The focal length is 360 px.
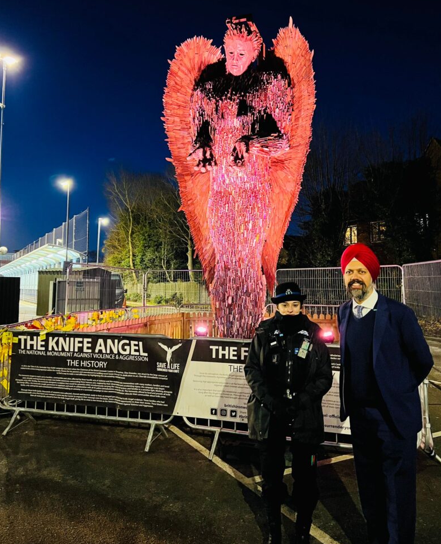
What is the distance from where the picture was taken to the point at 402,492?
2135mm

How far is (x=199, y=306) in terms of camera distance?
1354 cm

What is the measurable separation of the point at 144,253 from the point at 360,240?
18062 mm

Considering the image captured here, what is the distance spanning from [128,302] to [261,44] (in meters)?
13.9

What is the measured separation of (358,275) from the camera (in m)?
2.40

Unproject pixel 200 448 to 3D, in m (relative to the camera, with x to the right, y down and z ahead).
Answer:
(-0.22, 1.97, 4.00)

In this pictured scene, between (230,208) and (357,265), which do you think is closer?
(357,265)

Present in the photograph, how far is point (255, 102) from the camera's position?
5.50m

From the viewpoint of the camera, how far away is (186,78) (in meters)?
5.76

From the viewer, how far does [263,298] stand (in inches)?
226

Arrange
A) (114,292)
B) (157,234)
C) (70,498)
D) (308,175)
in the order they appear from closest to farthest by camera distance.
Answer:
1. (70,498)
2. (114,292)
3. (308,175)
4. (157,234)

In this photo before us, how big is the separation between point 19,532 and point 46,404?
2663mm

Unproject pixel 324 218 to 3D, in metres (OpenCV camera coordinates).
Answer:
(5.47, -2.83, 18.89)

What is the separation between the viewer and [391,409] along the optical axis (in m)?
2.14

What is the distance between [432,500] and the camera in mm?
2983

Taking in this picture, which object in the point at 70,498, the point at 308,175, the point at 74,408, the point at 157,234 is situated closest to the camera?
the point at 70,498

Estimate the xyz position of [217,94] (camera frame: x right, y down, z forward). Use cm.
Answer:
(-4, -275, 560)

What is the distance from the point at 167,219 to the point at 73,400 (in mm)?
25882

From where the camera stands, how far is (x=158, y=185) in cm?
3123

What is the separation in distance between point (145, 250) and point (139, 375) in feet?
90.1

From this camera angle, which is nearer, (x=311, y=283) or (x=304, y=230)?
(x=311, y=283)

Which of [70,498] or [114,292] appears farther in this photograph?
[114,292]

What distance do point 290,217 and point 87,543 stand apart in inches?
197
